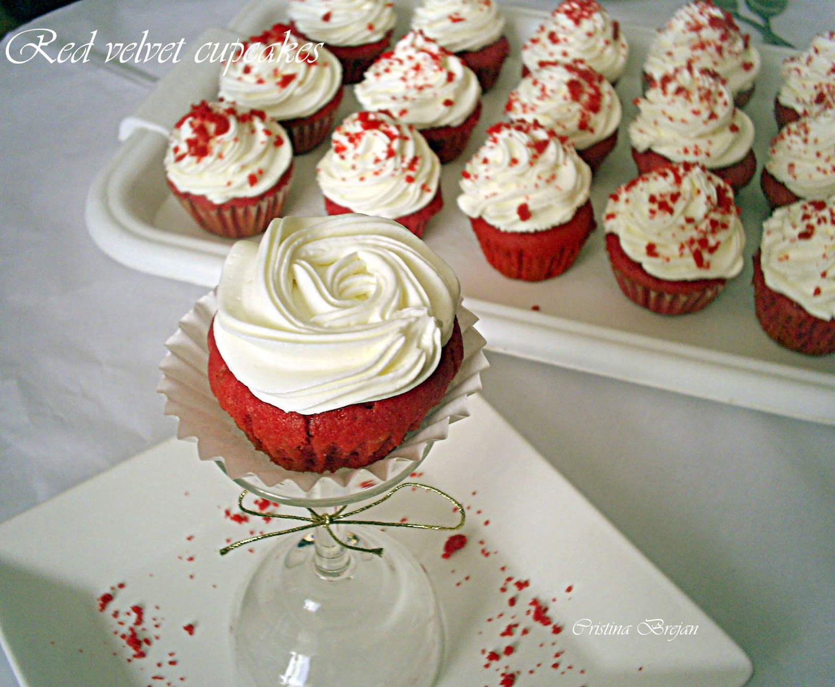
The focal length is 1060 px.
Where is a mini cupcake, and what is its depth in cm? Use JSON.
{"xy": [333, 340], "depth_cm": 25.8}
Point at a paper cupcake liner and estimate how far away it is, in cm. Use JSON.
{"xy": [254, 461], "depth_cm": 27.7}
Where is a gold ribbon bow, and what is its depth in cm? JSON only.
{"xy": [342, 519], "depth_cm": 30.7}
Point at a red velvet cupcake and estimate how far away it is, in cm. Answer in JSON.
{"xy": [528, 201], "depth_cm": 43.7}
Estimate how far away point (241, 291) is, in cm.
27.2
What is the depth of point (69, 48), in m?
0.57
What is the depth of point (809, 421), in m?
0.38
